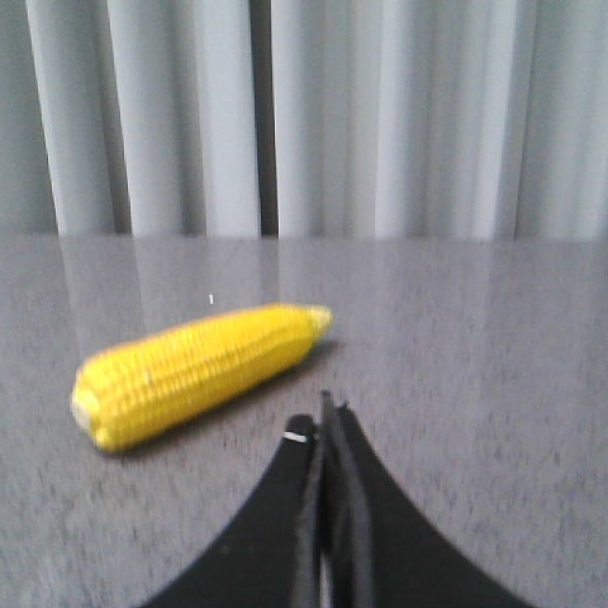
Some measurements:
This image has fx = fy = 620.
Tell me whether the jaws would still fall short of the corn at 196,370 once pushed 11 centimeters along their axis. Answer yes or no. yes
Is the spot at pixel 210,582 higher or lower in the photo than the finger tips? lower
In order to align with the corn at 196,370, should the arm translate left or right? left
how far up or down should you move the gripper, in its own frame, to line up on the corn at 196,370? 9.1 centimeters down
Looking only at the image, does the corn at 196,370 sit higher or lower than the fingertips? higher
